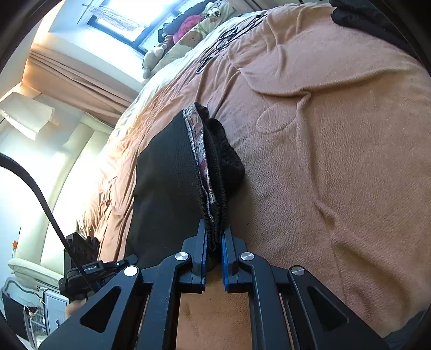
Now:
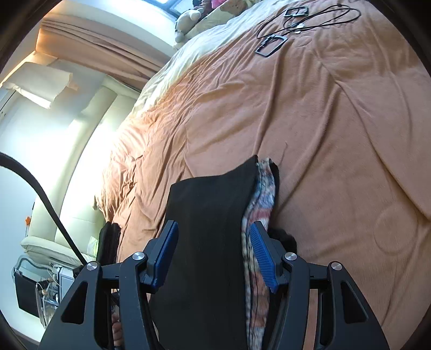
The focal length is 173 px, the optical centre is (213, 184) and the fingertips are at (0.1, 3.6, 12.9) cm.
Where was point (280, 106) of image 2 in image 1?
[202, 101]
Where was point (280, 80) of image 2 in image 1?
[204, 85]
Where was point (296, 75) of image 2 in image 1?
[214, 77]
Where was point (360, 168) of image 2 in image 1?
[243, 105]
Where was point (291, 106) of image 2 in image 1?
[208, 97]
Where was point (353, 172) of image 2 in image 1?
[238, 109]
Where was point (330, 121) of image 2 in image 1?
[228, 91]
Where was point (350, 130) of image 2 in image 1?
[239, 90]
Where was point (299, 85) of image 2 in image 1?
[214, 83]
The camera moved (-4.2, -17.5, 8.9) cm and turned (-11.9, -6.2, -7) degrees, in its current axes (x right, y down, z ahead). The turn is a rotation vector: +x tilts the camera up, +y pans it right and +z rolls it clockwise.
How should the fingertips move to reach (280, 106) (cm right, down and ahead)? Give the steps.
Match in image 1: (202, 101)
Lens distortion: too large to triangulate
Estimated depth: about 23.0 cm
Right of the camera: about 10.1 cm
Down from the camera: about -11.9 cm
From the fingertips = (right, down, depth) - fingertips = (10.1, -11.9, 23.0) - (0.1, 3.6, 12.9) = (10.0, -15.5, 10.1) cm
If I closed now, would that point be between the fingertips? no
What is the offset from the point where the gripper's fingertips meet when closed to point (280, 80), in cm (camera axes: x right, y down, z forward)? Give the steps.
Match in image 1: (204, 85)
Lens distortion: too large to triangulate
Estimated depth: about 23.4 cm
Right of the camera: about 11.1 cm
Down from the camera: about -17.5 cm
From the fingertips = (right, down, depth) - fingertips = (11.1, -17.5, 23.4) - (0.1, 3.6, 12.9) = (11.0, -21.1, 10.5) cm
If I closed now, would that point be between the fingertips? no
